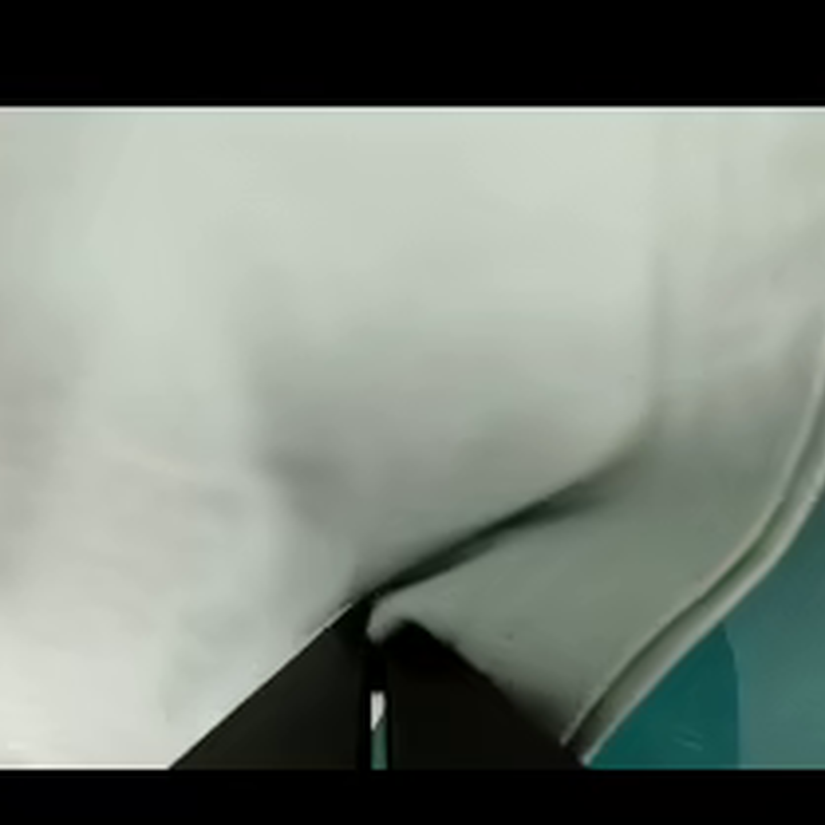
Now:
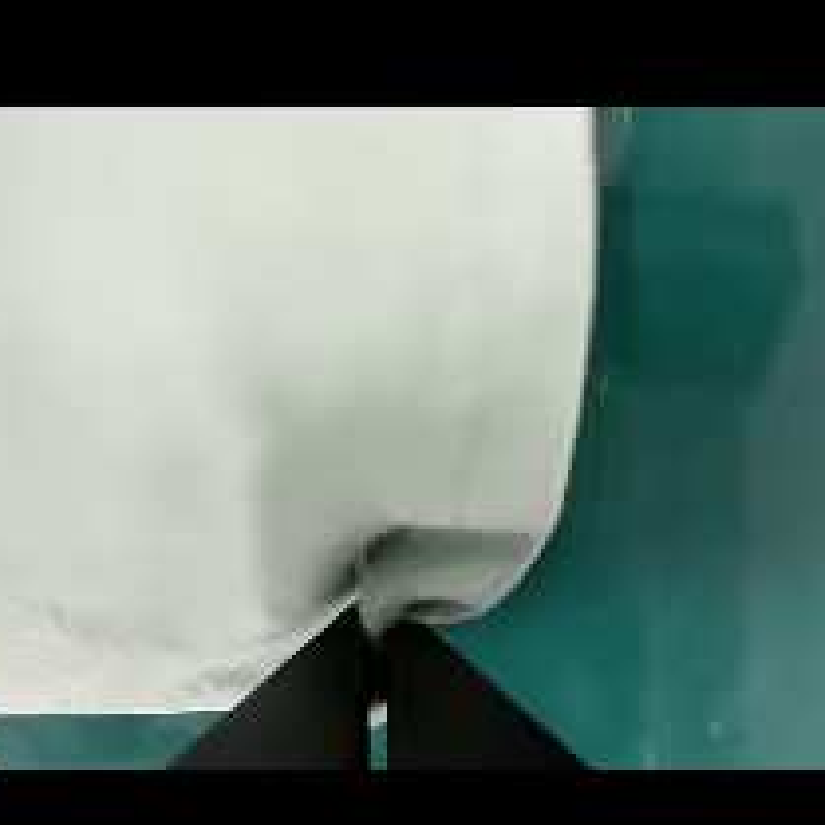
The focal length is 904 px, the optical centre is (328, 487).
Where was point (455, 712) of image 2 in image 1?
on the gripper
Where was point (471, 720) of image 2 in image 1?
on the gripper
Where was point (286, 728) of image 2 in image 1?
on the gripper
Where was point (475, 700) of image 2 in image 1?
on the gripper
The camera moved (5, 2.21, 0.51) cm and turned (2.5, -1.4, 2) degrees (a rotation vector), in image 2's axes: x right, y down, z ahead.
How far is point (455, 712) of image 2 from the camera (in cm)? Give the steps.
Same point in image 1: it moves with the camera, so can't triangulate
Estimated depth ≈ 11.9 cm
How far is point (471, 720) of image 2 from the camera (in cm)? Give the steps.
Same point in image 1: it moves with the camera, so can't triangulate
Estimated depth ≈ 11.7 cm
